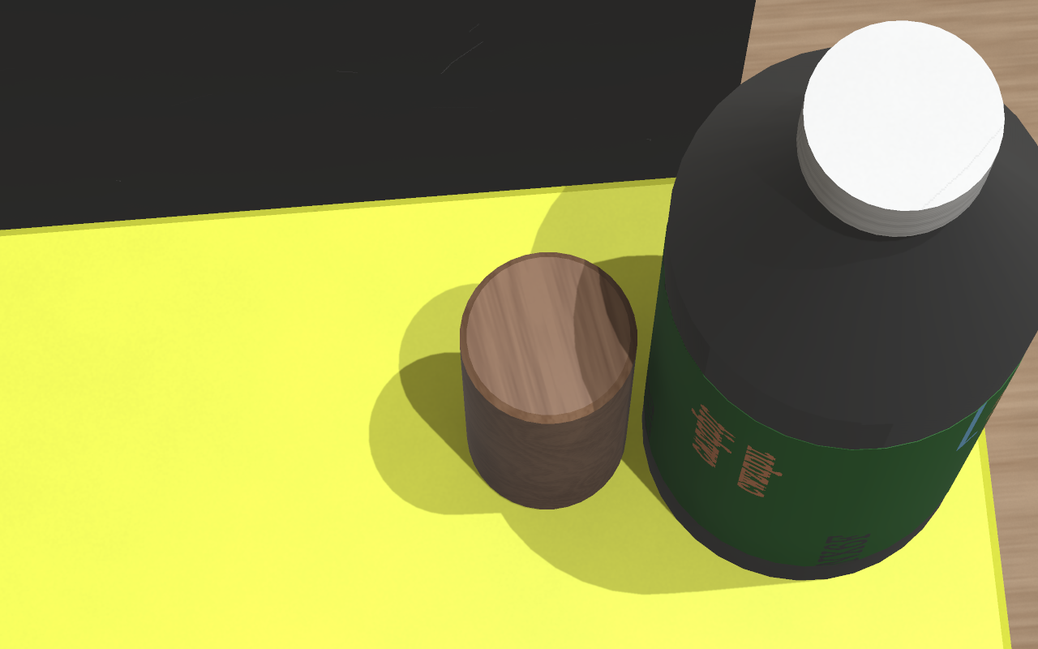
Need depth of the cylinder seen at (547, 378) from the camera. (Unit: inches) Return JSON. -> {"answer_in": 23.6}
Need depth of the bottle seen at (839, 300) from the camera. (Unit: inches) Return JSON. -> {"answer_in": 20.4}
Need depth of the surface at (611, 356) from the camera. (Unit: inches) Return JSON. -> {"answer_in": 23.7}
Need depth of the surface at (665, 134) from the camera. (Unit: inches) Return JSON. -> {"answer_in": 52.2}
